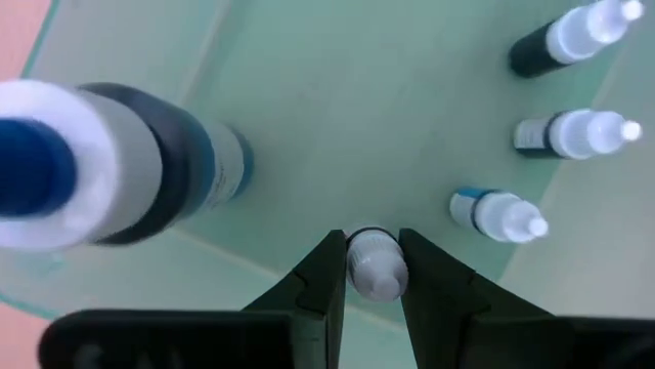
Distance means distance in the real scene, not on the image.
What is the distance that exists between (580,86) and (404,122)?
9.1 cm

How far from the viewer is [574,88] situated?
16.2 cm

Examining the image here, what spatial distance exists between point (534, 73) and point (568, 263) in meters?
0.099

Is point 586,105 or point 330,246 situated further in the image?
point 586,105

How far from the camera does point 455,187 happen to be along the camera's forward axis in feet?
0.528

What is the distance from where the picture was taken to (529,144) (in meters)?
0.140

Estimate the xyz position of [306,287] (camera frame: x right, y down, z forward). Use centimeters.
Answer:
(-0.5, 2.0, 6.6)

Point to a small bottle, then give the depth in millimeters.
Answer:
[374,263], 86 millimeters

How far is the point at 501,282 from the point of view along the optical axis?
0.165 m

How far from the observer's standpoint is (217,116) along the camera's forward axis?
147mm

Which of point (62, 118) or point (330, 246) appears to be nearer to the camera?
point (62, 118)

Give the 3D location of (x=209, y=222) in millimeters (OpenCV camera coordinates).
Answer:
(-55, 16, 150)

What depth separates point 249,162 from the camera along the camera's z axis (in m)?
0.144

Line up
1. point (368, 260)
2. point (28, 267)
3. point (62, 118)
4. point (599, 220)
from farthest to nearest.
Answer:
point (599, 220), point (28, 267), point (368, 260), point (62, 118)

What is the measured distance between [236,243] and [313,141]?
58 mm

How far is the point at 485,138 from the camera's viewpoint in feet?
0.527

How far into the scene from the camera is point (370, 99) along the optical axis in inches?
6.05

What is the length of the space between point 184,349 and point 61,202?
3.8 centimetres
